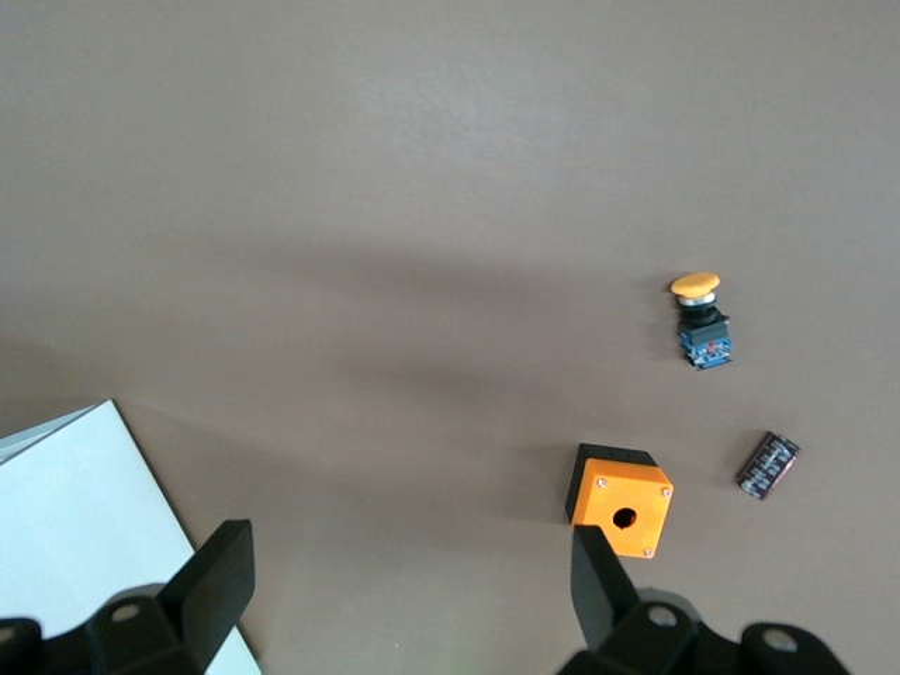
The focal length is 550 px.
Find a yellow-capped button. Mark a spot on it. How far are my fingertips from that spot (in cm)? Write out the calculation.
Where the fingertips would meet: at (417, 537), depth ≈ 16.4 cm
Yellow-capped button: at (692, 287), depth ≈ 46.7 cm
Forward = object depth - fingertip depth = 46.7 - 16.4 = 30.3 cm
Right of the fingertips ≈ 21.7 cm
Down from the fingertips ≈ -10.5 cm
Straight-line distance = sqrt(forward^2 + right^2 + down^2) = sqrt(30.3^2 + 21.7^2 + (-10.5)^2) = 38.7 cm
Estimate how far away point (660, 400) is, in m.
0.520
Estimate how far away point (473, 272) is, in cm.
48.8
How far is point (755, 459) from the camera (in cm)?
52.5
